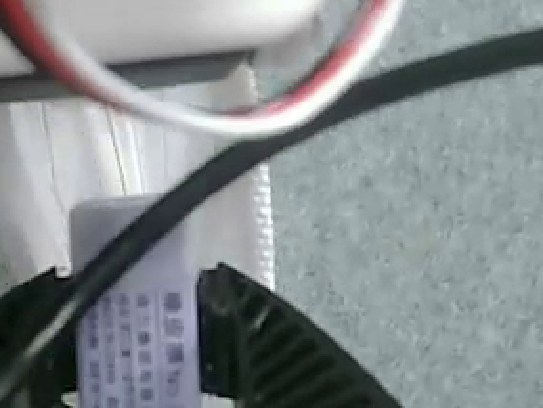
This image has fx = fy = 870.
- How far from the camera would you say the point at (450, 46) is?
- 17.0 in.
- How do the point at (169, 27) and the point at (364, 238) compare, which is closer to the camera?
- The point at (169, 27).
- Is the point at (438, 393) more than 33 in from where the picture was taken?
- Nope.
- What's the distance from my viewpoint to the point at (331, 391)?
- 4.2 in.
- How much distance lies between the point at (417, 104) and the point at (438, 393), point to point?
- 5.6 in.
- Give me the range from the camera to the point at (513, 167).
- 18.1 in.
- How far apart are the point at (169, 27) and the point at (450, 46) in real space, point to point?
- 13.9 in.
